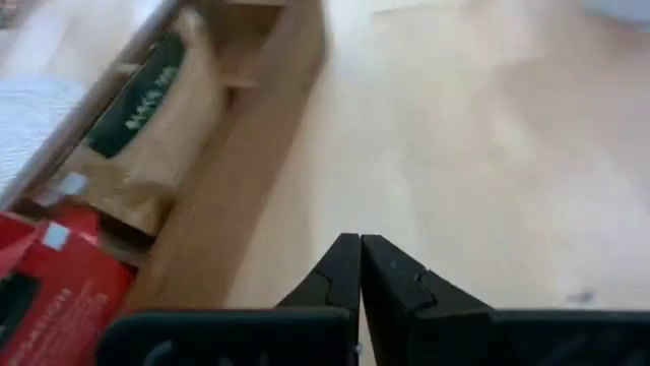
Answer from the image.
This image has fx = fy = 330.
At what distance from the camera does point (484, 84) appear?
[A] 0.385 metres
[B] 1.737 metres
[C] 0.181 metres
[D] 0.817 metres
[C] 0.181 metres
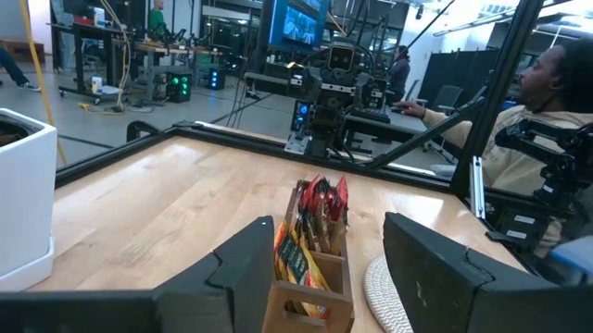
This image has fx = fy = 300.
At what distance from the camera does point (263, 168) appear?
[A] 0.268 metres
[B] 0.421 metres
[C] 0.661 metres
[C] 0.661 metres
